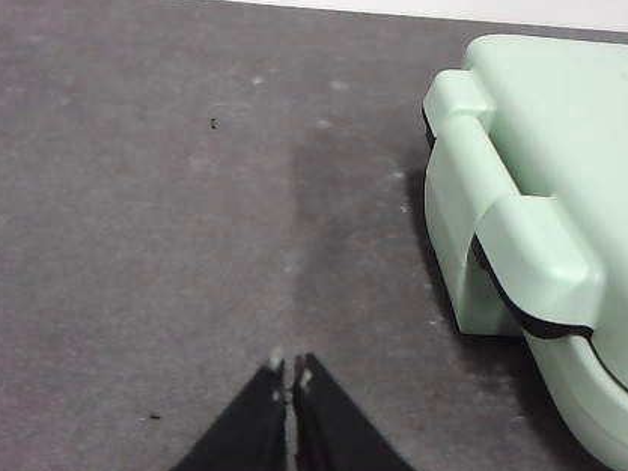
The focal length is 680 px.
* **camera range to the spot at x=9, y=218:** 13.6 inches
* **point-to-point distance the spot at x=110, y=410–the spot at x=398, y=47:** 17.9 inches
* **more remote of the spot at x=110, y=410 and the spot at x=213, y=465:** the spot at x=110, y=410
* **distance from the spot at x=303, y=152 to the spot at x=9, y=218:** 7.1 inches
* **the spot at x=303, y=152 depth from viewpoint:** 17.1 inches
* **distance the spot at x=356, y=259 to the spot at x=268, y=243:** 1.8 inches
